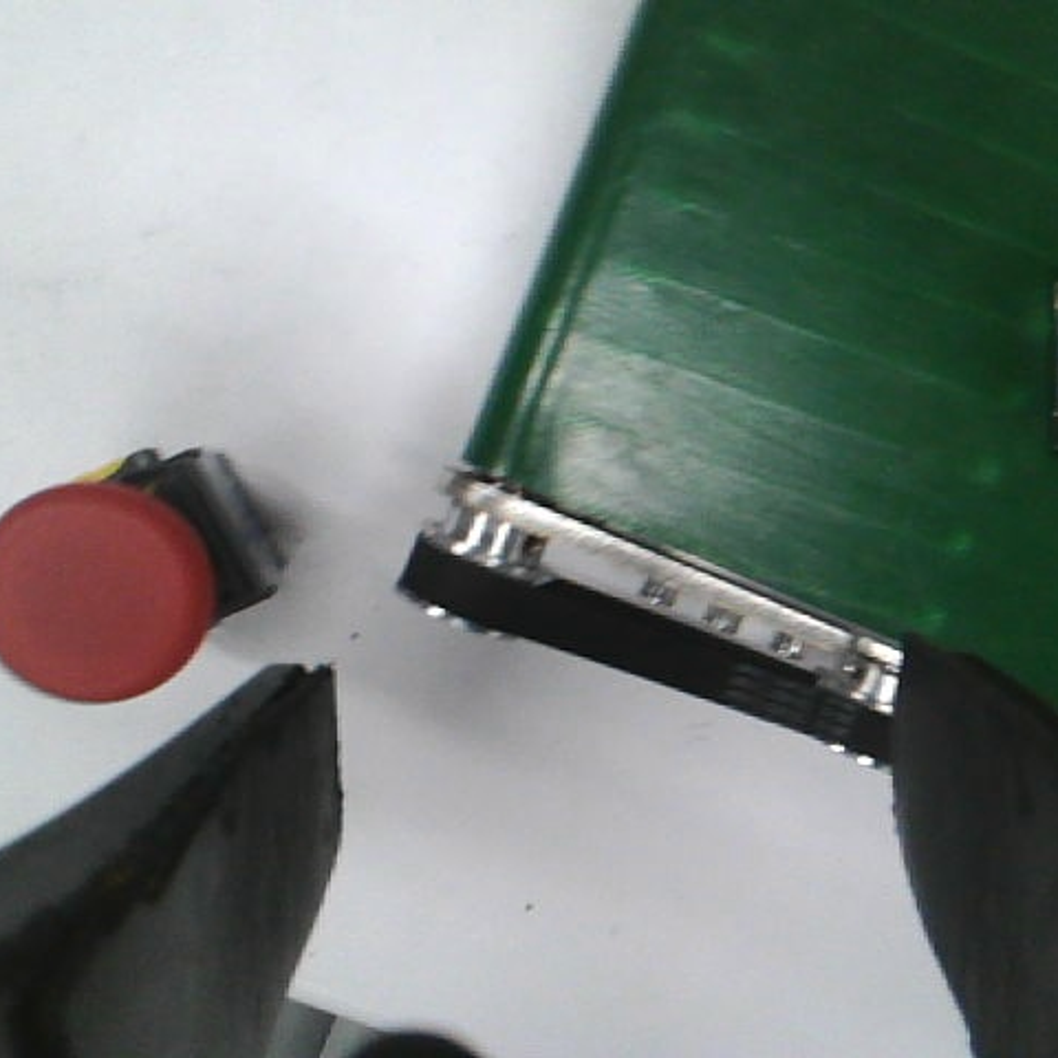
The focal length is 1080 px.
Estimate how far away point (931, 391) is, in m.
0.207
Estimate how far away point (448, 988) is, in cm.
27.5
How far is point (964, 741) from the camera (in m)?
0.107
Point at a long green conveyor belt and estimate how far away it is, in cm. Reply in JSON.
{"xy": [776, 369], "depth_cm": 20.3}
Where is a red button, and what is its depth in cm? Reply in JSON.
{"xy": [91, 583], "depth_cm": 18.5}
